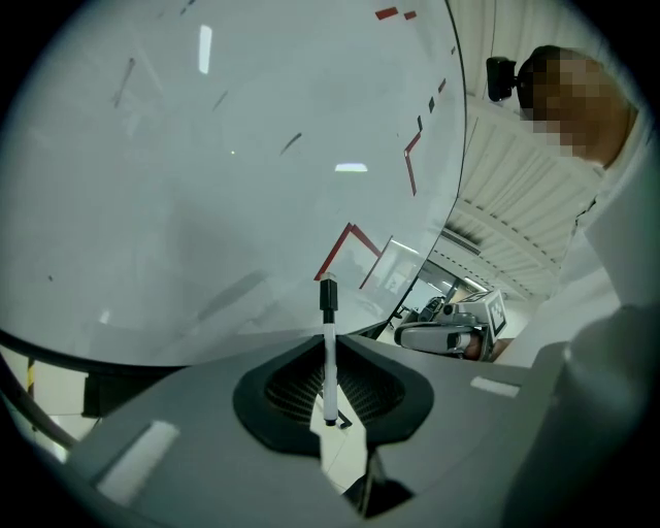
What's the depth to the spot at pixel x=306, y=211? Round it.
~13cm
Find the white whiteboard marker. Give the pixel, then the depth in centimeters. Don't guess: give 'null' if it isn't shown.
x=330, y=355, 11cm
